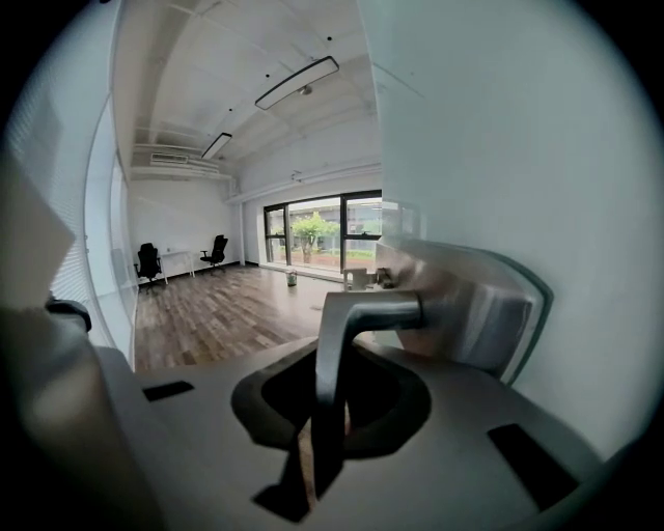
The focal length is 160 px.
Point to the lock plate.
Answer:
(482, 312)

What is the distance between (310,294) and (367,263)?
1331 millimetres

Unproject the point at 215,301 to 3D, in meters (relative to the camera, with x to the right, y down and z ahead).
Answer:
(-1.969, 0.680, 2.259)

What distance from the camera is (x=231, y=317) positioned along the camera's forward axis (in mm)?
1831

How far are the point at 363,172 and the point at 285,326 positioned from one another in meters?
2.778

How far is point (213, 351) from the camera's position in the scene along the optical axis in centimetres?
120.9

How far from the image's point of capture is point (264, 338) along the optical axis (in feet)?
4.864

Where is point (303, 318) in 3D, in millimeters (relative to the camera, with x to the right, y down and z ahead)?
(-348, 727, 1886)

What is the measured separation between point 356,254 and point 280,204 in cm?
253.6

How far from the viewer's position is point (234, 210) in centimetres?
467.1

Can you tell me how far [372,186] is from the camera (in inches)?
102.88

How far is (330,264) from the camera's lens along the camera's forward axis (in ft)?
12.111

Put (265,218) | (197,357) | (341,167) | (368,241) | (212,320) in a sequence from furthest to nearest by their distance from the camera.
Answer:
(265,218), (368,241), (341,167), (212,320), (197,357)

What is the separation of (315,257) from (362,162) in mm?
2413

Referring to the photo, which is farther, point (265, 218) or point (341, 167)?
point (265, 218)

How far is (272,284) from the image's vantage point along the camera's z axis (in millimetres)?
3098

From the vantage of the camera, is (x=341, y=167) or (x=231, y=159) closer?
(x=341, y=167)

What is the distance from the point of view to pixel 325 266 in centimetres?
377.7
